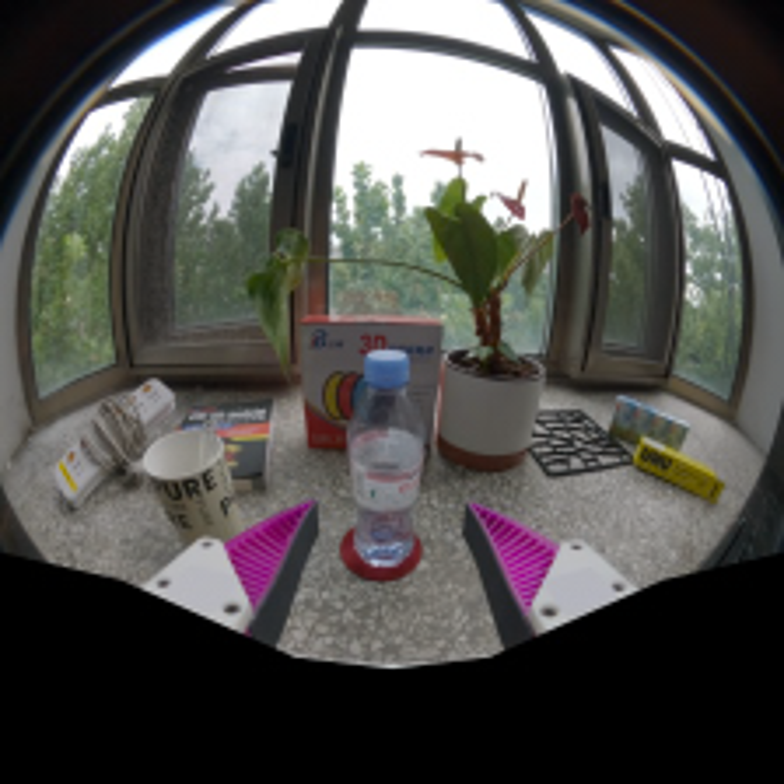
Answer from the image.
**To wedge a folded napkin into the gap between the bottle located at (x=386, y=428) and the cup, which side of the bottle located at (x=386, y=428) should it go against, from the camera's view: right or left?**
left

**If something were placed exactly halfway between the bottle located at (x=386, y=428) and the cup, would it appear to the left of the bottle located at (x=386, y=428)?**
yes

